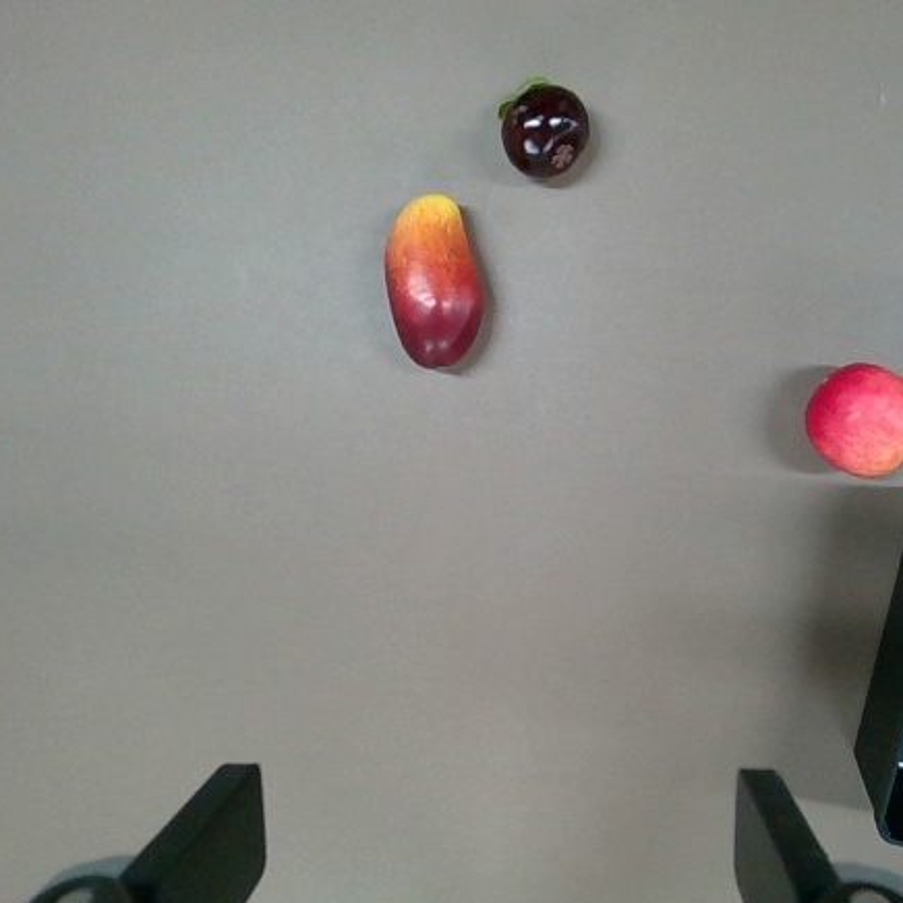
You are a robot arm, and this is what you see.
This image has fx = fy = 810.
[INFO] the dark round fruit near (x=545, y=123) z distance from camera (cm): 53.7
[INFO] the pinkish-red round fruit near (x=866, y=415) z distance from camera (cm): 52.2
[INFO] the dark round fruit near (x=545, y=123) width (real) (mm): 59
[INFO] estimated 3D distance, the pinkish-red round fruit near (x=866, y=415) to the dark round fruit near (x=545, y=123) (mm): 289
